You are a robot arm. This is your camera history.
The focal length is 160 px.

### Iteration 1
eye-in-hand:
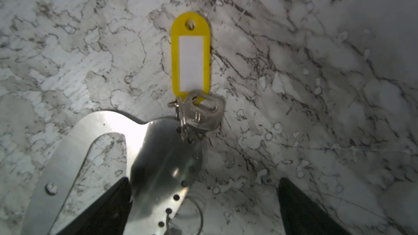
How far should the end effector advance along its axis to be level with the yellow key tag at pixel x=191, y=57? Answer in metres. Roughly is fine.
About 0.03 m
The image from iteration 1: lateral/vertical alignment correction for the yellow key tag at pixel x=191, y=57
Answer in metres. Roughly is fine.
Left 0.01 m and up 0.06 m

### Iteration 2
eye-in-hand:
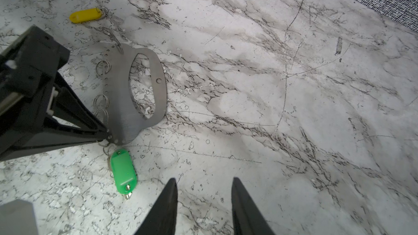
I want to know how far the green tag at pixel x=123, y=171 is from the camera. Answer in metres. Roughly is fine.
About 0.19 m
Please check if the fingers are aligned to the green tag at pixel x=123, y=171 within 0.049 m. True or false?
False

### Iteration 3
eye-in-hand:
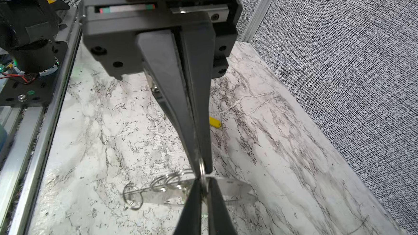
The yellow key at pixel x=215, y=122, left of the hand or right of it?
Right

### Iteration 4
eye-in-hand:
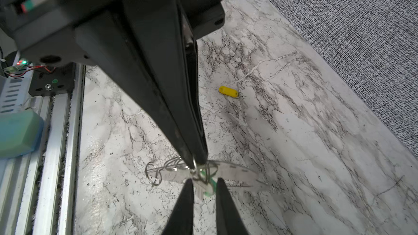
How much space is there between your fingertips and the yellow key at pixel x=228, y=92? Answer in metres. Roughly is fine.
About 0.31 m
